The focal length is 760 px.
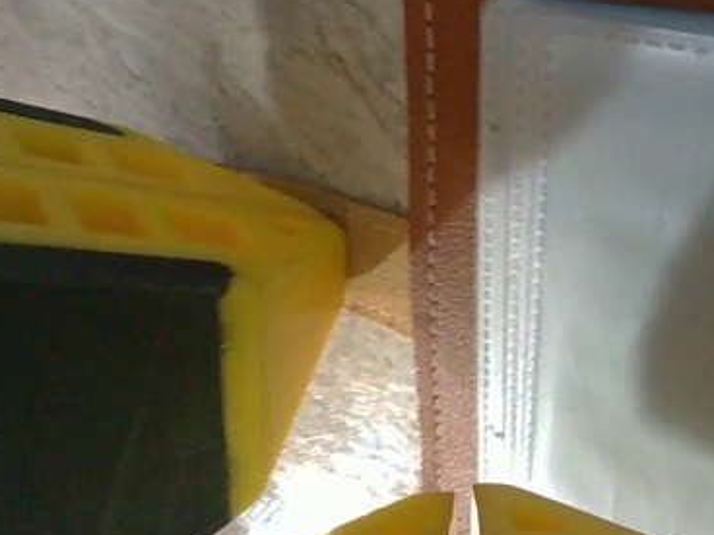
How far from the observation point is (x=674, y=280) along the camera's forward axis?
74 mm

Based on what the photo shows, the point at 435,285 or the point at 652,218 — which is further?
the point at 435,285

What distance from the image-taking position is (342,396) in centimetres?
14.3

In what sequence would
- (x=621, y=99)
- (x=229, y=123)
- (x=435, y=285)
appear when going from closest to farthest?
(x=621, y=99)
(x=435, y=285)
(x=229, y=123)

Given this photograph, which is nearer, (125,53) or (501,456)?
(501,456)

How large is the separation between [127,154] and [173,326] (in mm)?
37

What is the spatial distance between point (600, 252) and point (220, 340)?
0.043 m

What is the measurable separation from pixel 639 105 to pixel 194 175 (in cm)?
6.5

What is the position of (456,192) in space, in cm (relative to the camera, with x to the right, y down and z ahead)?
(1.3, -0.9, 9.4)

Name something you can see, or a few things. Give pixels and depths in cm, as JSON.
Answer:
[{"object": "card holder", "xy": [451, 121], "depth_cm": 9.0}]

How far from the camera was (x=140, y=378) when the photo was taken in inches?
3.28

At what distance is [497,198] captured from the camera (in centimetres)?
8.8

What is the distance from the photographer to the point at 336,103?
11.0 centimetres

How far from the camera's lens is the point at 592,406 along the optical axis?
0.291ft

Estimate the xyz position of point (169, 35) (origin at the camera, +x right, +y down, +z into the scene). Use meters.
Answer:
(-0.030, -0.038, 0.127)

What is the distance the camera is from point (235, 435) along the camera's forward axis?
9.5 cm

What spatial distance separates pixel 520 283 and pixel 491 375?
0.058 feet

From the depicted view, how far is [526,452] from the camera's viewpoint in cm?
10.2
